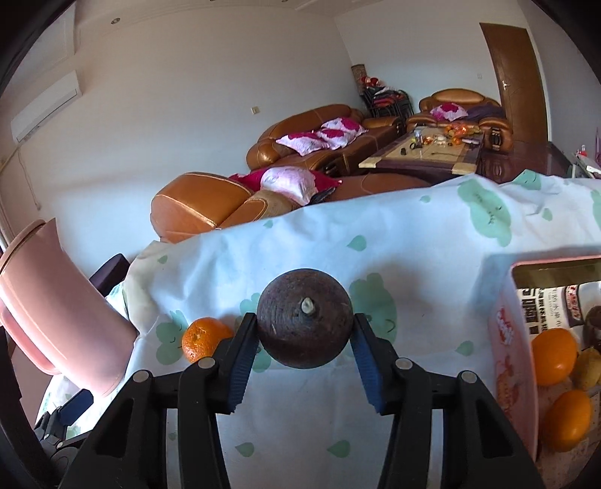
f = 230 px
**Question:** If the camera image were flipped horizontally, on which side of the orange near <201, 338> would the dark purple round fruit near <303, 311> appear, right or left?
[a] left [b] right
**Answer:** a

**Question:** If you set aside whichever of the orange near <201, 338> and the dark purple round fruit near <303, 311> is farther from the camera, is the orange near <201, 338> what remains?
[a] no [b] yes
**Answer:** a

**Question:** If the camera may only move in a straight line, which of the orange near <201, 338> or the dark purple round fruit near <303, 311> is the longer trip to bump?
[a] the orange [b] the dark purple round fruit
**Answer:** a

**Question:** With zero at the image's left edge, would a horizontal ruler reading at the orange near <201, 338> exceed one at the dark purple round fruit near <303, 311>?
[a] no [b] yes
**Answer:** a

